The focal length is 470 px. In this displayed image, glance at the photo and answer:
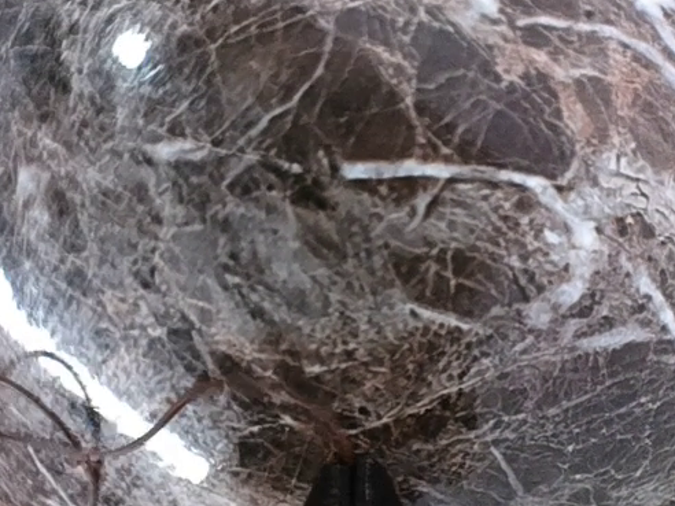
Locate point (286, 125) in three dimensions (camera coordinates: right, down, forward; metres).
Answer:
(-0.010, -0.024, 0.087)

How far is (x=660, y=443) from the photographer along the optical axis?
9.4 centimetres

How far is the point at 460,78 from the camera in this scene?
8.5cm

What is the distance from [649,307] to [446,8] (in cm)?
7.9

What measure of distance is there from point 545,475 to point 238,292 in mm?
82

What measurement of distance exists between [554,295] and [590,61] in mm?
50

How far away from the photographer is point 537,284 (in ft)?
0.295

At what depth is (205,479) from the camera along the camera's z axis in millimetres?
97

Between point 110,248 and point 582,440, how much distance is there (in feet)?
0.375

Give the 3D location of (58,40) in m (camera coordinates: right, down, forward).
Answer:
(-0.063, -0.047, 0.086)

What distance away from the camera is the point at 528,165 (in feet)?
0.285

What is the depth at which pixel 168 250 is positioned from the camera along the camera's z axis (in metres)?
0.091

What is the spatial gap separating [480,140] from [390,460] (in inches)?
2.74

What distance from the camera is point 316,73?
86 mm

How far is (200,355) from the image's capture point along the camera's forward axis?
93 millimetres

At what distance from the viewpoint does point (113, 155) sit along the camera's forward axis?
8.9 cm

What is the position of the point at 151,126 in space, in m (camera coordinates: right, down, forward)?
(-0.038, -0.025, 0.088)

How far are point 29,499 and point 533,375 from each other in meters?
0.136
